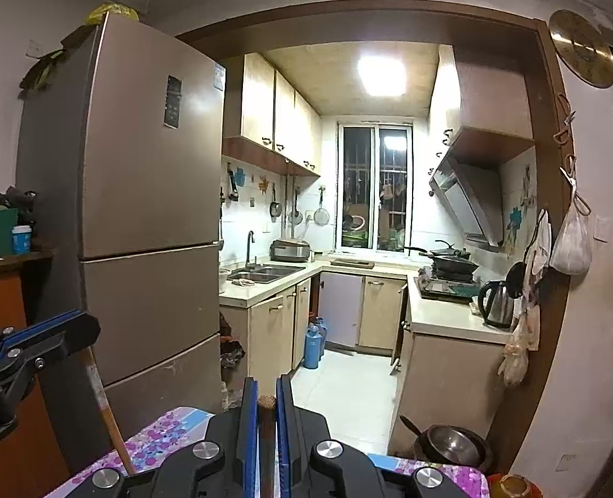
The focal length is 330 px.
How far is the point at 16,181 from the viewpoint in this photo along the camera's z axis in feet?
2.79

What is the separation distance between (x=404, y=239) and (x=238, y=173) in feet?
5.88

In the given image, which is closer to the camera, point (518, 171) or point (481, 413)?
point (481, 413)

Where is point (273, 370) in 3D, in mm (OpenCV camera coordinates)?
(-201, 767, 1967)

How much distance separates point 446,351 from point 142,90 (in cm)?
149.0

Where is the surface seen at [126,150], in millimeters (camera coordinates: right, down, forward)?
(-454, -276, 738)

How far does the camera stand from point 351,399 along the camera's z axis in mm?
2096

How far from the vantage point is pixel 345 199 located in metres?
3.42

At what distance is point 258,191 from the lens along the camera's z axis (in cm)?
285.7

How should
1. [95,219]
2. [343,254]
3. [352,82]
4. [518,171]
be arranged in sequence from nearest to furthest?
[95,219]
[518,171]
[352,82]
[343,254]

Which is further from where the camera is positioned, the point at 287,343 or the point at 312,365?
the point at 312,365

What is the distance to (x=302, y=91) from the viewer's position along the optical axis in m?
2.64

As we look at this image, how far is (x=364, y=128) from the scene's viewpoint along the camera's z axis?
3273mm

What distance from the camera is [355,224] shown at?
11.222 ft

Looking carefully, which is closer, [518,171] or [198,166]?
[198,166]

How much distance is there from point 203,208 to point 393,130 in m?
2.72

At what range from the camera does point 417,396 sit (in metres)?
1.36

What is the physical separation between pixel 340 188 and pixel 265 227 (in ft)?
3.02

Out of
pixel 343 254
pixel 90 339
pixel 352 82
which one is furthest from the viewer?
pixel 343 254

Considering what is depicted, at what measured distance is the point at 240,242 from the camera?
255.3cm

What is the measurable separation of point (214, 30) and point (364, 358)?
2.70 meters

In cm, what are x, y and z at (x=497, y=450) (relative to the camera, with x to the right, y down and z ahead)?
(92.4, 86.0, 110.2)

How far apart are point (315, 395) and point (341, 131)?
256.1 centimetres
